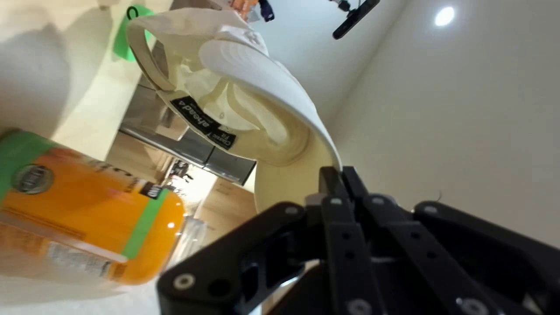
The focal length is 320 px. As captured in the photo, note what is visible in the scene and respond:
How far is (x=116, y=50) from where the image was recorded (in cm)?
38.6

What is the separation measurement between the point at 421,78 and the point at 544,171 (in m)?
1.48

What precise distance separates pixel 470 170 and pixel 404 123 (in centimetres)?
93.6

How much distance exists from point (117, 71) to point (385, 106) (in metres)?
3.15

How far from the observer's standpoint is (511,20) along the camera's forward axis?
207.0cm

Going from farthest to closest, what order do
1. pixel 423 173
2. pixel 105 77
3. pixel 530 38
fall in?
pixel 423 173, pixel 530 38, pixel 105 77

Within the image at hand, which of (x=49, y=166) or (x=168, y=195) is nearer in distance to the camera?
(x=49, y=166)

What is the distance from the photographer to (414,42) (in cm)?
314.5

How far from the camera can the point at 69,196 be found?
0.824ft

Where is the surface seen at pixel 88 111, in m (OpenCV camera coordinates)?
(-0.244, -0.059, 0.404)

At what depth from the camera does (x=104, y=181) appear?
27.1 cm

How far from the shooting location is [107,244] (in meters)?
0.26

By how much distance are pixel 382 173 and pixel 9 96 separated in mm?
2947

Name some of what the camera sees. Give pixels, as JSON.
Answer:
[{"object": "cap", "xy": [210, 96]}]

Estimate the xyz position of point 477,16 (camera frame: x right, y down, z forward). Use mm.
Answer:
(1453, -1053, 2387)

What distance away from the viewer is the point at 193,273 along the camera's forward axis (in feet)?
0.29

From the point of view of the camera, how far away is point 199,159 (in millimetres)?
3625

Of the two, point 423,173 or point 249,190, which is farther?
point 249,190
